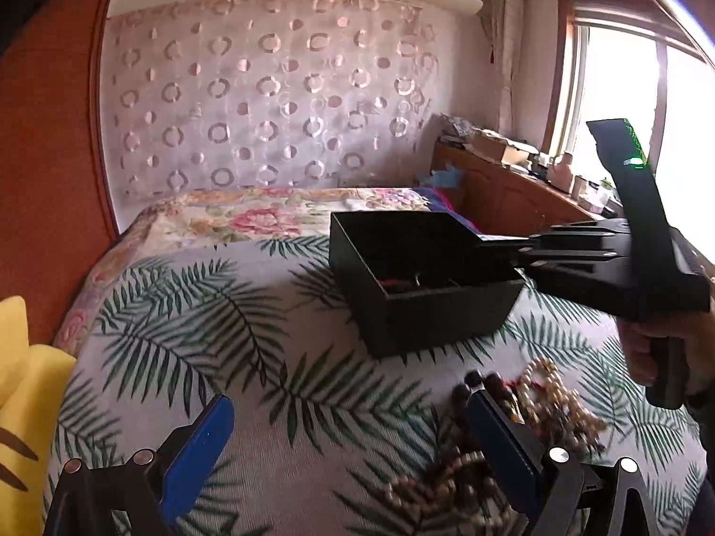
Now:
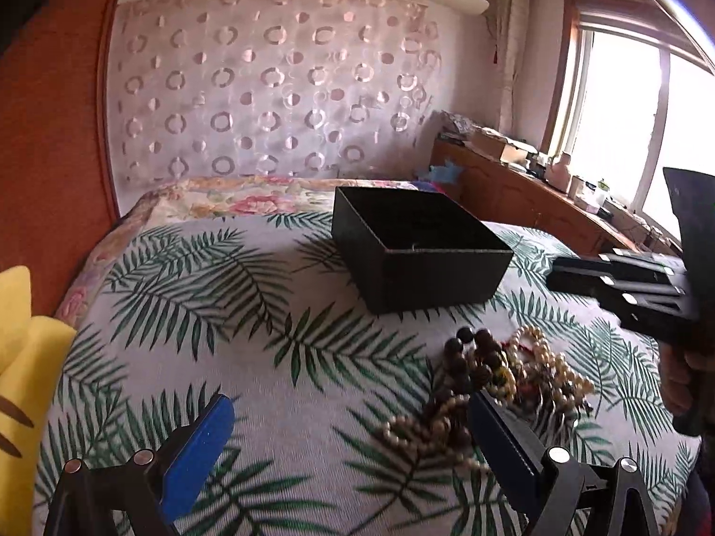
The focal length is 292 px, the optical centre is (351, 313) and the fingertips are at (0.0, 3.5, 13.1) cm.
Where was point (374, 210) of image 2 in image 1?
[374, 232]
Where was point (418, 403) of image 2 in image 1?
[423, 459]
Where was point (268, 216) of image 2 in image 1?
[263, 241]
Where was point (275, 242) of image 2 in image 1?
[269, 274]
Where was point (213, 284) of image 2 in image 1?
[204, 326]
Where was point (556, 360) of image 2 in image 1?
[569, 398]
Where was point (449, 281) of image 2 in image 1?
[455, 315]
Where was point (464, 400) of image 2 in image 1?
[470, 459]
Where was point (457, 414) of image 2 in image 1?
[463, 474]
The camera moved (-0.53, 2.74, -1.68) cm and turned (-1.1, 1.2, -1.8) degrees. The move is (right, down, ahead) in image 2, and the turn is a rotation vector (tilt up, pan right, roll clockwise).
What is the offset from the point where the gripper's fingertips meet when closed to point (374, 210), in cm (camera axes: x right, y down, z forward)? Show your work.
Match in image 1: (374, 232)
Lens distortion: too large to triangulate
Depth: about 28.6 cm
Right of the camera: about 2.4 cm
Down from the camera: about -10.6 cm
Offset = (right, down, depth) - fingertips = (2.4, -10.6, 28.6) - (0.0, 3.5, 13.1) = (2.4, -14.1, 15.5) cm
Between the fingers? no
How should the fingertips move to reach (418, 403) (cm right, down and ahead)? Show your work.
Match in image 1: (423, 459)
Lens distortion: too large to triangulate
Depth: about 16.7 cm
Right of the camera: about 4.1 cm
Down from the camera: about 5.4 cm
Offset = (right, down, depth) - fingertips = (4.1, 5.4, 16.7) - (0.0, 3.5, 13.1) = (4.1, 1.9, 3.6) cm
Between the fingers? no
